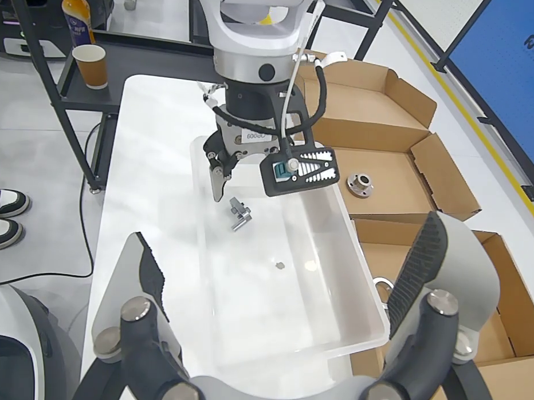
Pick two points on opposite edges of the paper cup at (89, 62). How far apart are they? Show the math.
Actual size ≈ 10.7 cm
Edge pixels: (88, 44), (91, 88)
Size in pixels = √((91 - 88)² + (88 - 44)²) = 44 px
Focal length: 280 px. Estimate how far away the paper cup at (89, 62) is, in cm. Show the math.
Depth = focal length × actual size / size in pixels = 280 × 10.7 / 44 = 68.1 cm
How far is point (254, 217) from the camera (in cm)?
41.8
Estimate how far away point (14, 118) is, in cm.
106.1
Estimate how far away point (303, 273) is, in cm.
39.4
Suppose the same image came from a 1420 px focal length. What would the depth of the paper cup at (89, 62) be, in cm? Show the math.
Depth = focal length × actual size / size in pixels = 1420 × 10.7 / 44 = 345.3 cm
